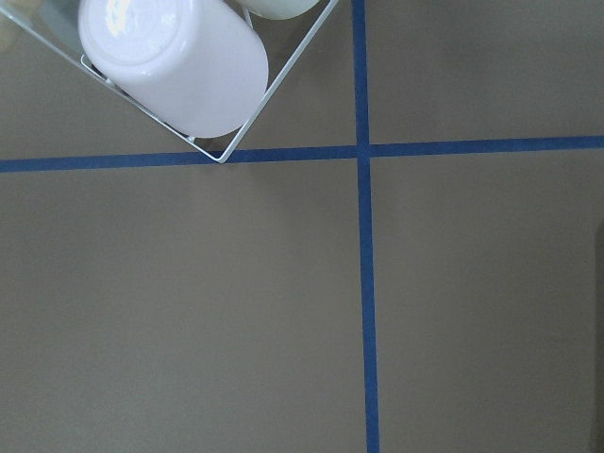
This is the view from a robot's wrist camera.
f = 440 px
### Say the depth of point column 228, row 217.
345 mm

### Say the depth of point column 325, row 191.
342 mm

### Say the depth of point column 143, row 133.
346 mm

